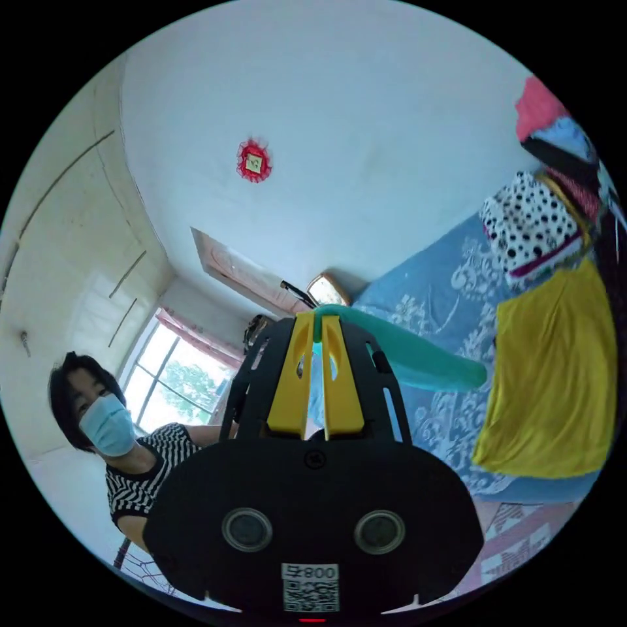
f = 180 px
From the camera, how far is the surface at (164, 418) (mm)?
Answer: 2585 millimetres
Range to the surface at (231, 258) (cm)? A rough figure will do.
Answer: 215 centimetres
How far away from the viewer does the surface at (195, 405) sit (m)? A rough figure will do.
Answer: 2.94 metres
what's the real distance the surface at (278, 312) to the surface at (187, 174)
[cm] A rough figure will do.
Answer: 218 centimetres
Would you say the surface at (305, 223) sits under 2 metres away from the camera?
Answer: Yes
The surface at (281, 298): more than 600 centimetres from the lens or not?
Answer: No
